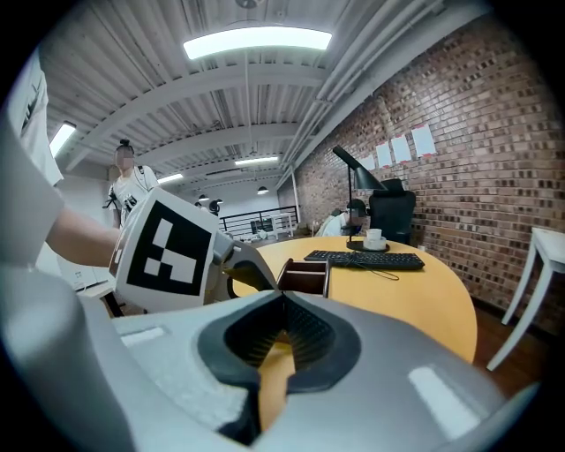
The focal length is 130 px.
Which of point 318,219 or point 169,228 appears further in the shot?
point 318,219

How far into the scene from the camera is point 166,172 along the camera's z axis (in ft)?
11.69

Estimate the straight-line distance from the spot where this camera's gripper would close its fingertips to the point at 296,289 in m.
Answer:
0.19

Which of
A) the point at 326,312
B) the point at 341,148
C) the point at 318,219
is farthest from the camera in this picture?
the point at 318,219

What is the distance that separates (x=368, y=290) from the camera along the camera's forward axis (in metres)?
0.31

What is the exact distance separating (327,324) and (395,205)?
148.6cm

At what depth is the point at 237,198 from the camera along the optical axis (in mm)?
4538

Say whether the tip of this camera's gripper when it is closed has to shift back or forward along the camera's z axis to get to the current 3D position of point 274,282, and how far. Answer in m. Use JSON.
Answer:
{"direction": "forward", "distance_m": 0.097}

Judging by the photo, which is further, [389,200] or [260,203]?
[260,203]

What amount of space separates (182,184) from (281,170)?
3.74 metres

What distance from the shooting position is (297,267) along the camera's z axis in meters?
0.31

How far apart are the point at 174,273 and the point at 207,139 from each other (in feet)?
11.50

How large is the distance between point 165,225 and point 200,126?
135.55 inches

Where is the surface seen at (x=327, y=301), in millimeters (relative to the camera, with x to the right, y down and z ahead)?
(29, 53, 81)

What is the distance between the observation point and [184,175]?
3852 millimetres

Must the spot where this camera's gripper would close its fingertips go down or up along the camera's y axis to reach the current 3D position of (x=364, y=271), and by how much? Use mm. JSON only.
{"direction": "down", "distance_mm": 112}

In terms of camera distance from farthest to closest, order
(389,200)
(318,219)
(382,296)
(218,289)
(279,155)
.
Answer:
1. (279,155)
2. (318,219)
3. (389,200)
4. (382,296)
5. (218,289)

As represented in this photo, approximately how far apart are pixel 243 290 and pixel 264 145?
13.616 ft

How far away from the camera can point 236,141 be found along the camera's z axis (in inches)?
102.77

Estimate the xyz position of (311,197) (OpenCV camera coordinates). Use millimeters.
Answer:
(839, -814, 3967)

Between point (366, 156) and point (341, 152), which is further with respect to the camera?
point (366, 156)

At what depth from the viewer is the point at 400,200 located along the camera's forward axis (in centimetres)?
102.4

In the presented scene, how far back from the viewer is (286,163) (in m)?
4.43

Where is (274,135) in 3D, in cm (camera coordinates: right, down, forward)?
(-21.8, -202.6, 272.0)

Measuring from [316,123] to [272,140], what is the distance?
5.145 ft

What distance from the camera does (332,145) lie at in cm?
240.6

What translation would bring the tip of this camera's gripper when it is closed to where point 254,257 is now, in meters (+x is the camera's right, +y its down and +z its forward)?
(-0.034, -0.006, 0.077)
